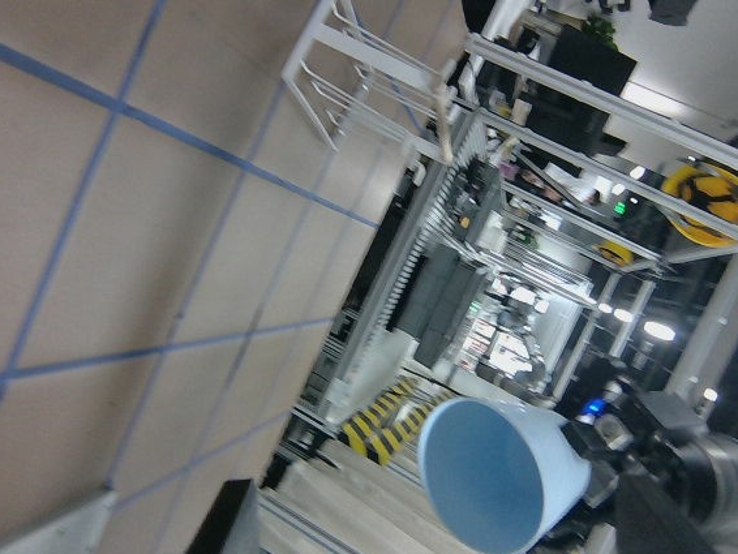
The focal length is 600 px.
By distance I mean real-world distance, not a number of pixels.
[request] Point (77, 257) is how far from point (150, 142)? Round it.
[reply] My estimate is 12cm.
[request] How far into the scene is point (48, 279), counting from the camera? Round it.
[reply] Roughly 51cm.
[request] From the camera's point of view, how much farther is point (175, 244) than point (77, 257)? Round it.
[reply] Just about 13cm.
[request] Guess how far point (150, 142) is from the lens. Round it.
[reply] The camera is 54cm from point (150, 142).
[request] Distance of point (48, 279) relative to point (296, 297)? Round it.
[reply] Around 63cm.
